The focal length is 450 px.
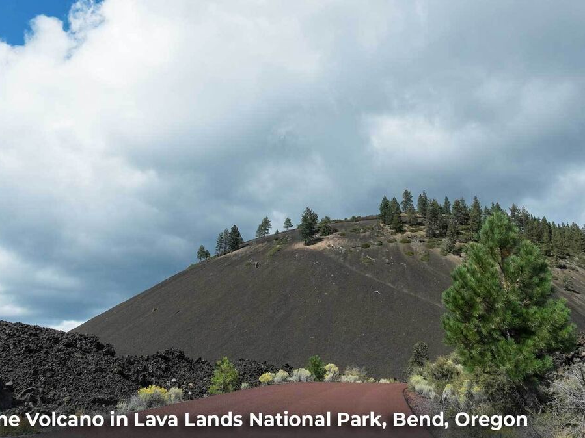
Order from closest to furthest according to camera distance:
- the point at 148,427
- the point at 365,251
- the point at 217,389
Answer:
the point at 148,427 < the point at 217,389 < the point at 365,251

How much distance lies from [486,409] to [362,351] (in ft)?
110

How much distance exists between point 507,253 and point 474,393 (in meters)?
4.45

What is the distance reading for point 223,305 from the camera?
60800 millimetres

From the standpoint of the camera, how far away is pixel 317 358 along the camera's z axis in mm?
28098

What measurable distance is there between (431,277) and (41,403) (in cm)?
5539

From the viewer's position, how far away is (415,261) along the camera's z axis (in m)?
67.1

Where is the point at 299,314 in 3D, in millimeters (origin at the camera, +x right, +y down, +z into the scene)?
(873, 11950, 55088)

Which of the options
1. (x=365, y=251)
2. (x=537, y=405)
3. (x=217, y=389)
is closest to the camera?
(x=537, y=405)

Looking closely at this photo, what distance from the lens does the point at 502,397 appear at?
473 inches

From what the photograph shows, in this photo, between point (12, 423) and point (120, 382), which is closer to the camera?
point (12, 423)

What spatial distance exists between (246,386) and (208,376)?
187cm

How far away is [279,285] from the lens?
64.2 metres

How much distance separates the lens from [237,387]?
19.2 m

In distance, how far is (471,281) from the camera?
39.7ft

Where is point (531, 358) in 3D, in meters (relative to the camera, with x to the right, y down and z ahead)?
(5.81, 3.42, 10.90)

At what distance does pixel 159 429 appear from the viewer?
8.66 m

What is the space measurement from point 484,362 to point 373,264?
187 ft

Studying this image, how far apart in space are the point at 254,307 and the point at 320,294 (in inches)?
356

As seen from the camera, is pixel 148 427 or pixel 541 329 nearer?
pixel 148 427

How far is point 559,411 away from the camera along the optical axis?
991 cm

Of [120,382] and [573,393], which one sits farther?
[120,382]

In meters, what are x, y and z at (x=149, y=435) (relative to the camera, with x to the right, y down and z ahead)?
(-2.58, 3.91, 7.98)
